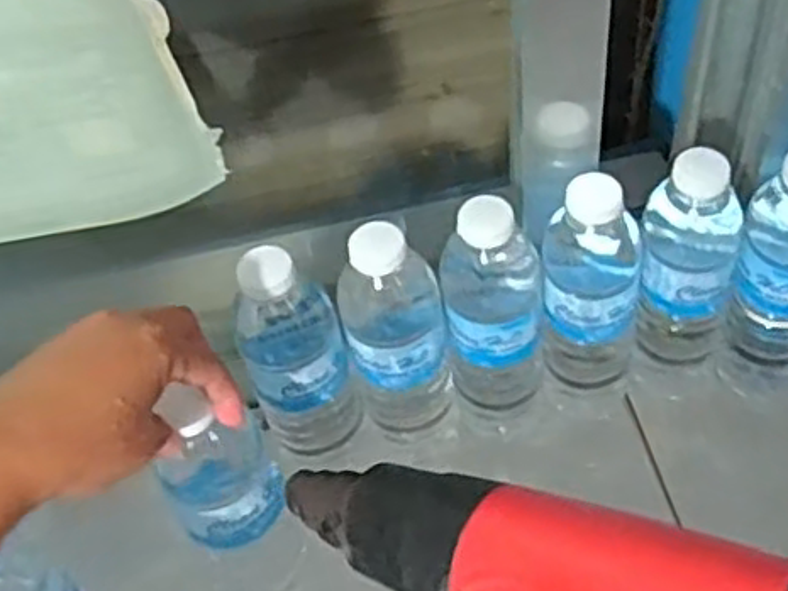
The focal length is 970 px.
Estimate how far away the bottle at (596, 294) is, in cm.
60.9
